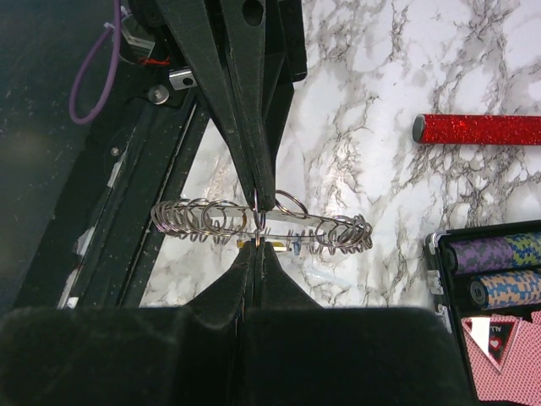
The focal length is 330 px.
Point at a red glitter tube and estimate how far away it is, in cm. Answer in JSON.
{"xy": [433, 128], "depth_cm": 42.8}
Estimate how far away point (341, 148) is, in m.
0.460
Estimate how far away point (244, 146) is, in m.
0.144
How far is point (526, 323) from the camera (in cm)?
38.6
